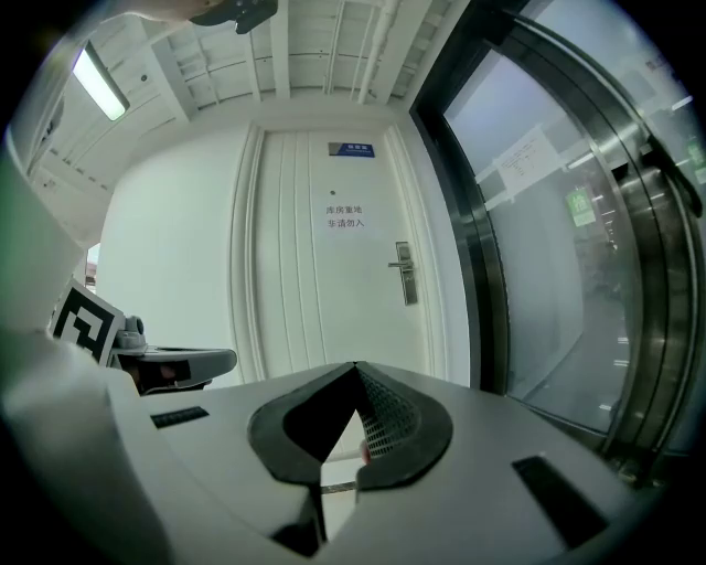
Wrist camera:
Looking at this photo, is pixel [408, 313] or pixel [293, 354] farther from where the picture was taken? pixel [408, 313]
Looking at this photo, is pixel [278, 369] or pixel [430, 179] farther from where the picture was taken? pixel [430, 179]
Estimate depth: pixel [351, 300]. 78.2 centimeters
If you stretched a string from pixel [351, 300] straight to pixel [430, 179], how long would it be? 90.6 centimeters
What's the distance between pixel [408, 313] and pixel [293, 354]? 59.4 centimeters
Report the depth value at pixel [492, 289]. 79.0 centimeters
